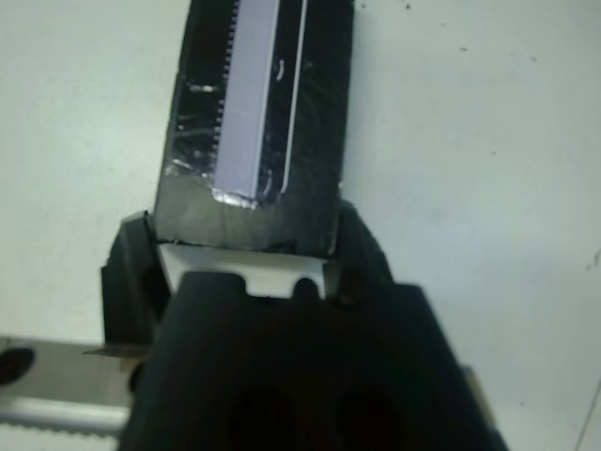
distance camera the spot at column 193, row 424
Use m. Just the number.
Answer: 0.037
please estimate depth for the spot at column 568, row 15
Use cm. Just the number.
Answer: 14.0
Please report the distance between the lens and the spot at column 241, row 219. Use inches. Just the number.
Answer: 3.5
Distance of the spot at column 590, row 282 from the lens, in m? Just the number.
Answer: 0.140
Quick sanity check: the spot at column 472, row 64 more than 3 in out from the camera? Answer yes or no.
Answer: Yes.
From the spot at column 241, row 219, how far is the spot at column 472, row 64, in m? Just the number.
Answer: 0.135
